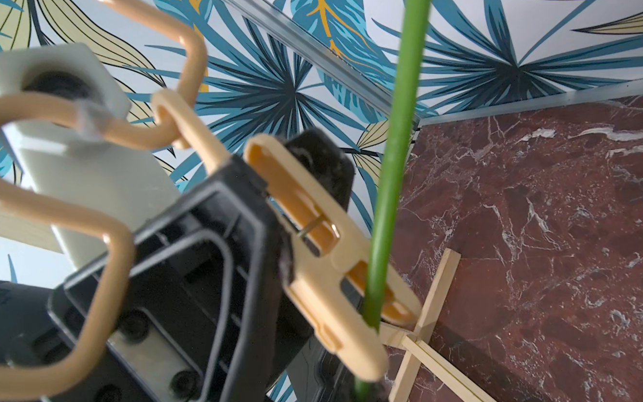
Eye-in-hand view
Question: I'd like the distance from the camera to the spot at x=169, y=252.
Answer: around 0.081m

Question: What's the depth of the spot at x=268, y=241 in this frame?
Answer: around 0.064m

Question: Please determine how far apart the spot at x=268, y=241 and the spot at x=475, y=83 are.
Answer: around 0.560m

Question: Check if the spot at x=69, y=24 is closer to camera than the spot at x=636, y=391.
Answer: no

Question: Please estimate how far the spot at x=493, y=228 lies from the spot at x=413, y=373.
Answer: around 0.223m

Question: Ranking the spot at x=493, y=228 and the spot at x=475, y=83 by distance from the camera, which comes out farther?
Answer: the spot at x=475, y=83

Question: In this picture, how far from the camera is the spot at x=413, y=373?
Answer: around 0.446m

